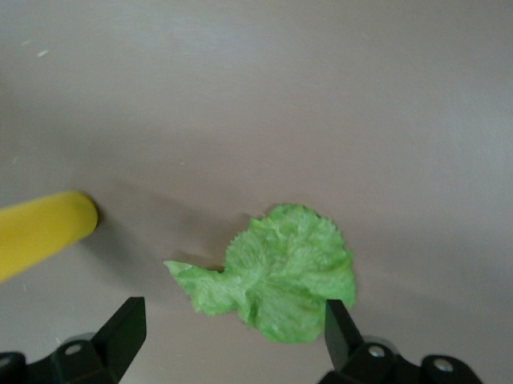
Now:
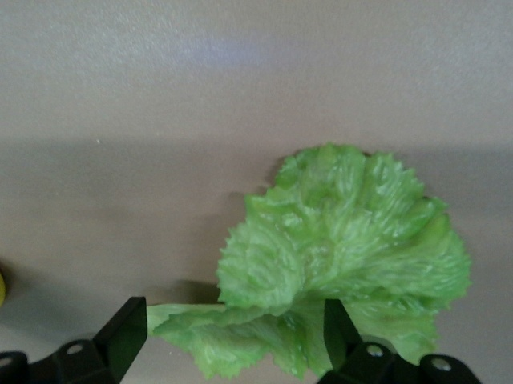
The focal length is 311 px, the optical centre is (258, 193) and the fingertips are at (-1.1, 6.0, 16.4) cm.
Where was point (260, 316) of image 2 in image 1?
[238, 282]
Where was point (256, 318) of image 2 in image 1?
[236, 283]
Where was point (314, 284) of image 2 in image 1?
[272, 276]
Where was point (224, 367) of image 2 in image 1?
[207, 309]
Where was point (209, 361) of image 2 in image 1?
[200, 303]
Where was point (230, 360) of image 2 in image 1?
[212, 306]
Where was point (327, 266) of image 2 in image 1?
[281, 268]
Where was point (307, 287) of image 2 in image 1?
[268, 277]
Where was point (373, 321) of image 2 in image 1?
[297, 306]
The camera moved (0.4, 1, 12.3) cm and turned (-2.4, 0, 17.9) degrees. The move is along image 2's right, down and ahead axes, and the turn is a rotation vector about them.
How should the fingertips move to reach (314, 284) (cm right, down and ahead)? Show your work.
Same point in image 1: (272, 276)
Lens distortion: small
With the camera's turn undone = (272, 276) rotated by (2.4, 0, -17.9) degrees = (294, 254)
Parallax in y = 254 − 284 = -30 px
Pixels from centre = 254 − 193 = 61 px
Depth = (focal length × move down − pixels from centre × move ahead) / parallax = (311 × 1 − 61 × 12.3) / (-30) = (311 − 750.3) / (-30) = -439.3 / (-30) = 14.6 cm
Right of the camera = (x − centre x) × depth / focal length = (314 − 258) × 14.6 / 311 = 2.6 cm
Down from the camera = (y − centre y) × depth / focal length = (284 − 193) × 14.6 / 311 = 4.3 cm
From the fingertips = (right, down, depth) − fingertips = (2.6, 4.3, 14.6) − (-1.1, 6.0, 16.4) = (3.7, -1.7, -1.8) cm
Would the fingertips close on that exact spot? no
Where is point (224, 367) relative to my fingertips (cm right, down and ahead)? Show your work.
Same point in image 1: (207, 309)
Lens distortion: small
With the camera's turn undone = (207, 309) rotated by (2.4, 0, -17.9) degrees = (243, 304)
Parallax in y = 304 − 367 = -63 px
Pixels from centre = 304 − 193 = 111 px
Depth = (focal length × move down − pixels from centre × move ahead) / parallax = (311 × 1 − 111 × 12.3) / (-63) = (311 − 1365.3) / (-63) = -1054.3 / (-63) = 16.7 cm
Right of the camera = (x − centre x) × depth / focal length = (224 − 258) × 16.7 / 311 = -1.8 cm
Down from the camera = (y − centre y) × depth / focal length = (367 − 193) × 16.7 / 311 = 9.3 cm
From the fingertips = (right, down, depth) − fingertips = (-1.8, 9.3, 16.7) − (-1.1, 6.0, 16.4) = (-0.7, 3.3, 0.3) cm
Would the fingertips close on that exact spot? no
